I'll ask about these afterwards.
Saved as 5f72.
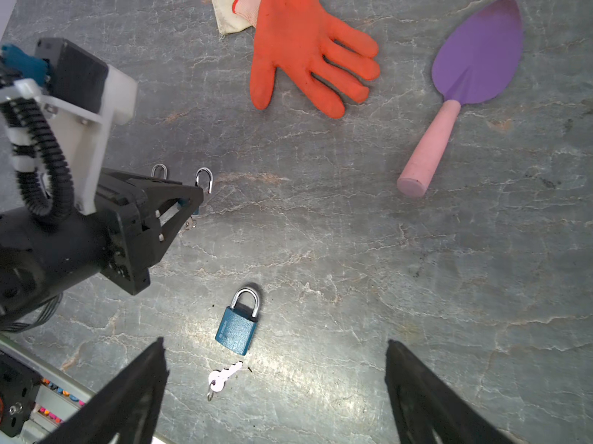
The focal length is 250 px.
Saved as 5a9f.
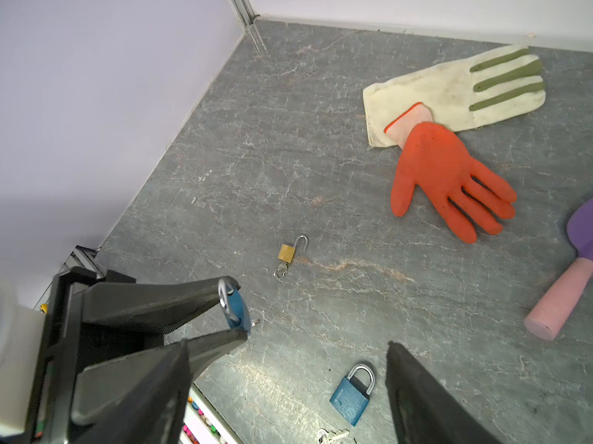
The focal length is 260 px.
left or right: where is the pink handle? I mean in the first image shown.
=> Right
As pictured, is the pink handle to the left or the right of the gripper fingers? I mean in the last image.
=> Right
